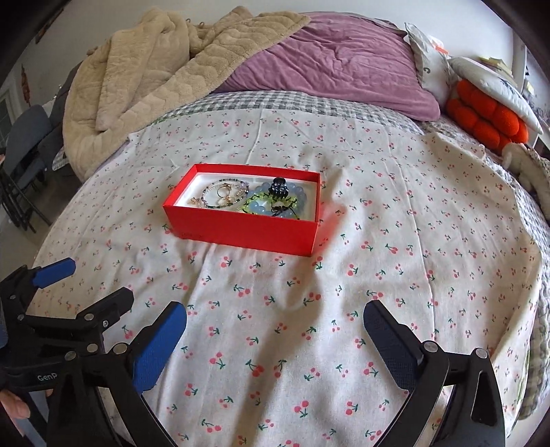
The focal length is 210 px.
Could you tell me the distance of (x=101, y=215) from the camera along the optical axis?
0.301 metres

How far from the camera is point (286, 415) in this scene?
0.450 feet

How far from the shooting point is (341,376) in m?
0.156

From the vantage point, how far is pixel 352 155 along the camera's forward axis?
0.339 metres

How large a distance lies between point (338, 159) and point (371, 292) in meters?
0.235

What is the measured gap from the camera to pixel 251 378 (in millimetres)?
165

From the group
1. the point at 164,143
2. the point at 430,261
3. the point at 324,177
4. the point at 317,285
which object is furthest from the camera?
the point at 164,143

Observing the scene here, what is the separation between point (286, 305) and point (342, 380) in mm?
95

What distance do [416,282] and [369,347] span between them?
10.2 cm

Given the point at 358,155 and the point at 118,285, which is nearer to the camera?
the point at 118,285

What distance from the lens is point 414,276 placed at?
218 millimetres

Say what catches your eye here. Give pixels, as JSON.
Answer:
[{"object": "purple duvet", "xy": [337, 62]}, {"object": "beige blanket", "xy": [155, 69]}, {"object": "chair", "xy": [24, 138]}]

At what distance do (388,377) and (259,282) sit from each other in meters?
0.170

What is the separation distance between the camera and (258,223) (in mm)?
214

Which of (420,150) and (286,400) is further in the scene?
(420,150)

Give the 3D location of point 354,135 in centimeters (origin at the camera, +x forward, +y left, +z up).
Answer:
(38.4, -16.5, 22.2)

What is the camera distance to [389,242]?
0.814 ft

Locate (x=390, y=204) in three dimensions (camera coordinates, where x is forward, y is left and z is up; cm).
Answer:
(28.3, -17.3, 5.7)
